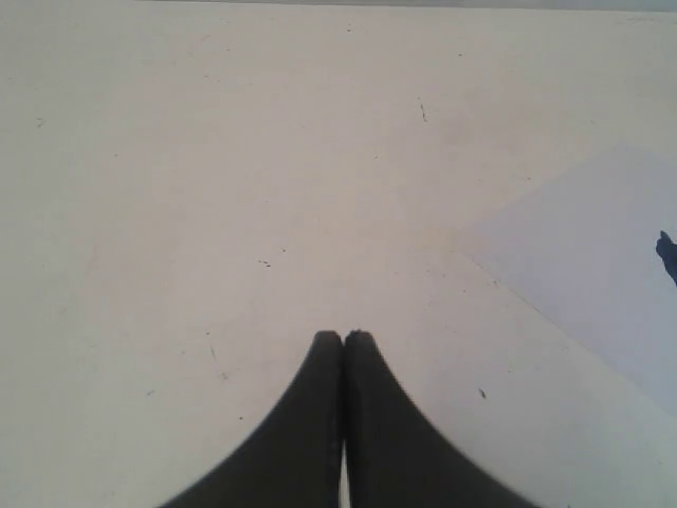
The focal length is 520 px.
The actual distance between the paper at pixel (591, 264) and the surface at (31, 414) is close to 31.4 centimetres.
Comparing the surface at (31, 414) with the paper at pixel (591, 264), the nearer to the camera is the surface at (31, 414).
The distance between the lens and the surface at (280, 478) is 6.4 centimetres.
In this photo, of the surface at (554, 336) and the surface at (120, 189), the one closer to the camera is the surface at (554, 336).
